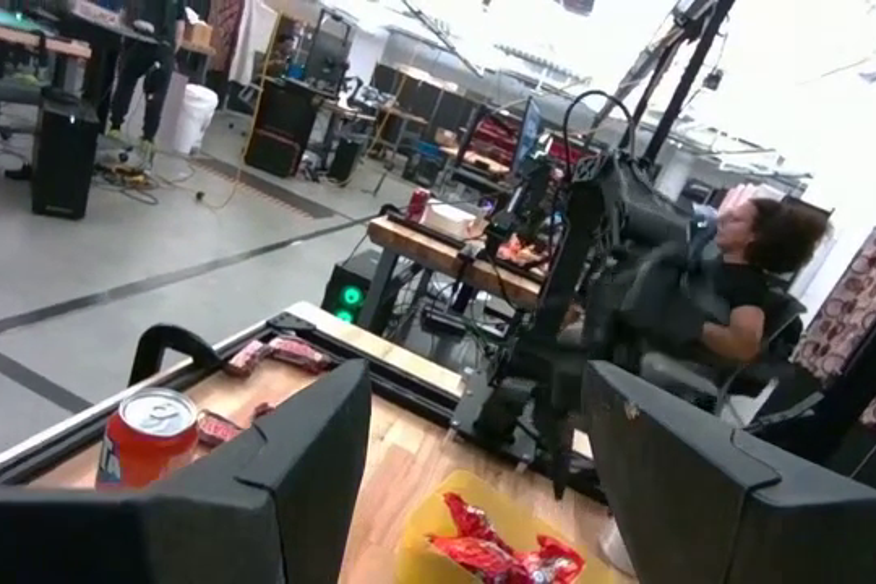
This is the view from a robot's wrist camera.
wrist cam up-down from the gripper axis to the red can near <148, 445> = Down by 18cm
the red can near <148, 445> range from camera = 38cm
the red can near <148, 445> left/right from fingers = Left by 22cm
